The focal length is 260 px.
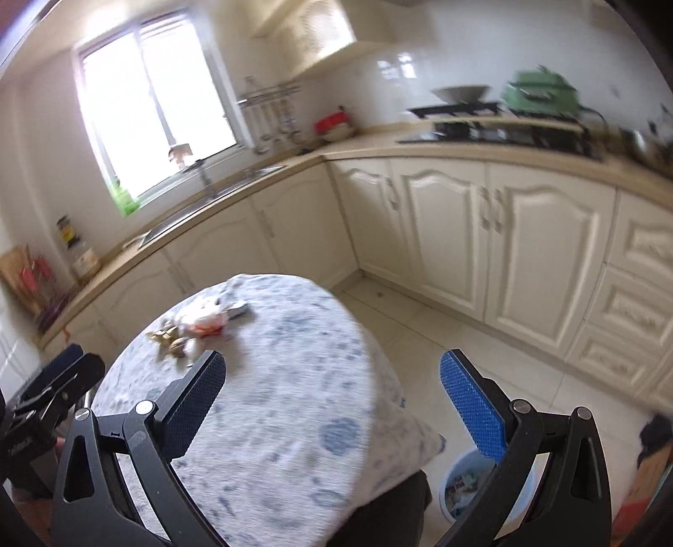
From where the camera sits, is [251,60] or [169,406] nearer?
[169,406]

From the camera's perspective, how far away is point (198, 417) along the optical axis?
0.076 m

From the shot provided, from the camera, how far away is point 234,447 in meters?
0.214

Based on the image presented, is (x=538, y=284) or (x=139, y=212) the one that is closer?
(x=538, y=284)

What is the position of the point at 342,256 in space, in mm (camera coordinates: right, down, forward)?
(66, -105, 1392)

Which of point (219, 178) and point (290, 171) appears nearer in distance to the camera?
point (290, 171)

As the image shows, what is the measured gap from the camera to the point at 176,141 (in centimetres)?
121.7

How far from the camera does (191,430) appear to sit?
0.228 ft

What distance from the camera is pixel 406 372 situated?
94.0cm

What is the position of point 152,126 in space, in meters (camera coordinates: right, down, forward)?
(-1.066, -0.901, 1.087)

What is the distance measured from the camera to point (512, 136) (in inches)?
21.15

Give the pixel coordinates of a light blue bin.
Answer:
(463,484)

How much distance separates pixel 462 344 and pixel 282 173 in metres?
1.054

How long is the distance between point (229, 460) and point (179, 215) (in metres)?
1.276

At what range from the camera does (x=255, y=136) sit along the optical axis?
1.397 meters

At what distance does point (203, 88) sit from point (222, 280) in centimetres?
125.6

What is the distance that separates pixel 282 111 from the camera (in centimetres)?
142.7

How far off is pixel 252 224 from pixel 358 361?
924 mm
